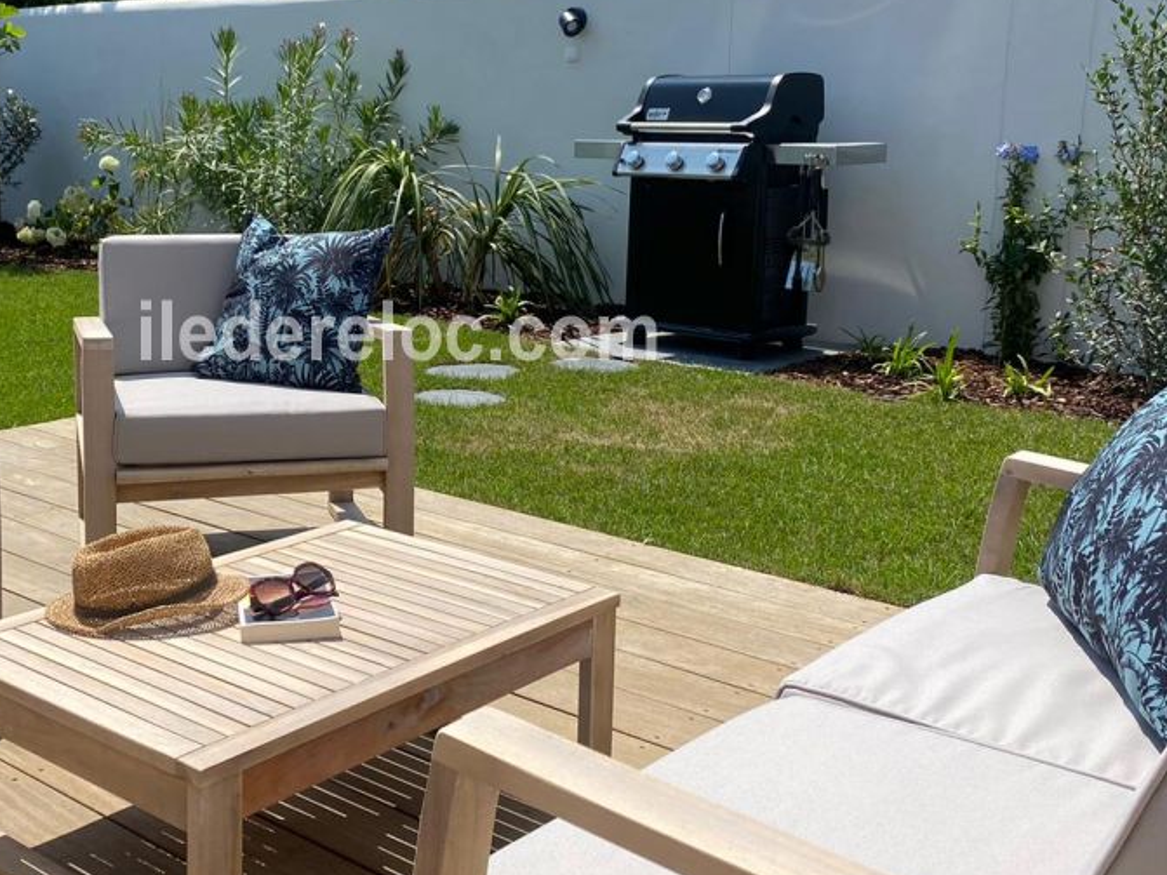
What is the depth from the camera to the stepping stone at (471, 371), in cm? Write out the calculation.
Opposite edges: (424, 372), (517, 372)
Physical span across the line of sight ~ 39.6 cm
Apparent span = 517 - 424 = 93 px
Focal length ~ 1370 px
Distance from the camera = focal length * physical span / apparent span = 1370 * 39.6 / 93 = 583.4 cm
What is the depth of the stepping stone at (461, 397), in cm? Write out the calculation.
Opposite edges: (416, 398), (504, 399)
Physical span across the line of sight ~ 34.3 cm
Apparent span = sqrt((504 - 416)**2 + (399 - 398)**2) = 88 px
Distance from the camera = focal length * physical span / apparent span = 1370 * 34.3 / 88 = 534.0 cm
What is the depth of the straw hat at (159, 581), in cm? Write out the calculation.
Opposite edges: (49, 605), (245, 591)
Physical span across the line of sight ~ 31.6 cm
Apparent span = sqrt((245 - 49)**2 + (605 - 591)**2) = 196 px
Distance from the camera = focal length * physical span / apparent span = 1370 * 31.6 / 196 = 220.9 cm
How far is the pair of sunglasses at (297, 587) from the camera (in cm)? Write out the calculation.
Opposite edges: (246, 606), (335, 580)
Physical span across the line of sight ~ 14.8 cm
Apparent span = sqrt((335 - 246)**2 + (606 - 580)**2) = 93 px
Distance from the camera = focal length * physical span / apparent span = 1370 * 14.8 / 93 = 218.0 cm
